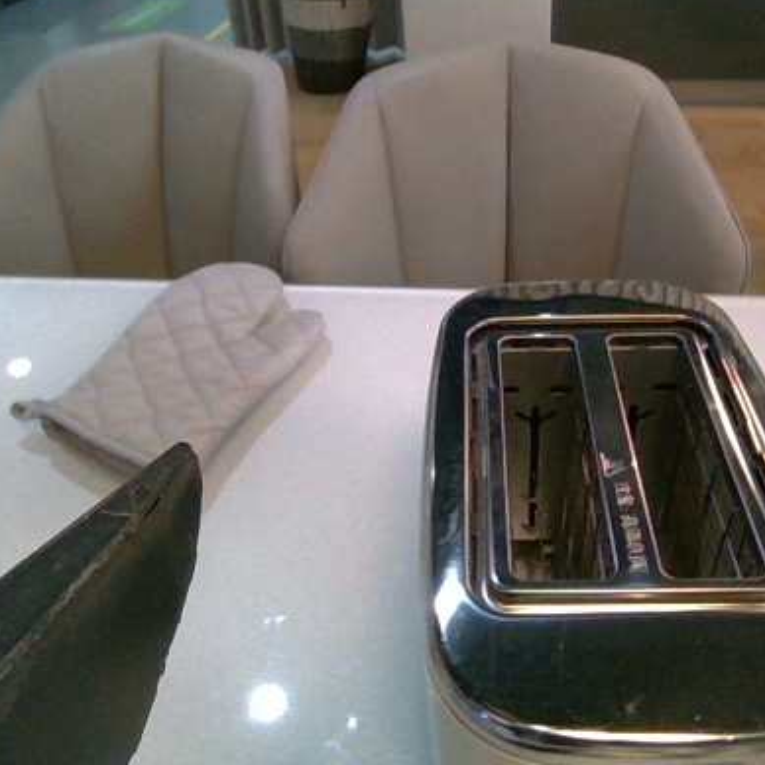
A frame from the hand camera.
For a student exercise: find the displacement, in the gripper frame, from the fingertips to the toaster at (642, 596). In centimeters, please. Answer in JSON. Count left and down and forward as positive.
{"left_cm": -5.4, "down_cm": 14.6, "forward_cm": 10.0}
